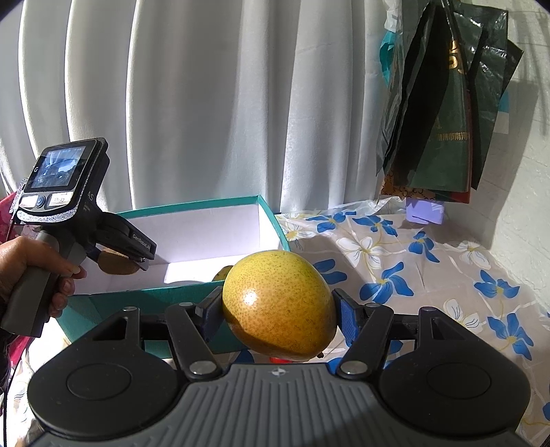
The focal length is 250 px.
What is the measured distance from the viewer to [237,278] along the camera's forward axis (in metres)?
0.116

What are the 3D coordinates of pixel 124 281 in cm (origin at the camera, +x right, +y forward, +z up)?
(-26.1, 37.4, -8.4)

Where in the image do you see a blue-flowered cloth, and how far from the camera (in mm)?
[412, 261], 398 mm

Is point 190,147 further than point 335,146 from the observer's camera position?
No

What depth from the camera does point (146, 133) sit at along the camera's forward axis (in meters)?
0.435

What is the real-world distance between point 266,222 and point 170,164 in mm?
269

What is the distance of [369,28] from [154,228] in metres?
0.586

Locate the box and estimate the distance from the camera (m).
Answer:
[193, 208], 0.391 m

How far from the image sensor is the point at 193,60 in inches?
15.73

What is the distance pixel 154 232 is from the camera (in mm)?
393

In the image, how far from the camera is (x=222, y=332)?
0.251 m

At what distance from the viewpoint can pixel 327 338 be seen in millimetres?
109

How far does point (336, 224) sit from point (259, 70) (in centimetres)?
35.9

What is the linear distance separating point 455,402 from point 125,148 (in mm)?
584

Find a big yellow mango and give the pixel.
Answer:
[275, 289]

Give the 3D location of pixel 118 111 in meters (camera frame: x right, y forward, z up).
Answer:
(-0.325, 0.408, 0.244)

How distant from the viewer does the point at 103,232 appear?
0.665ft

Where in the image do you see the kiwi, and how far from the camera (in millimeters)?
(114,264), 259 millimeters

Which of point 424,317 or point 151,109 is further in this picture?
point 151,109

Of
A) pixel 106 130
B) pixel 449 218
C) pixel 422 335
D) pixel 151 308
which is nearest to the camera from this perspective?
pixel 422 335

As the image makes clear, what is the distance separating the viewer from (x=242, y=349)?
10.69 inches
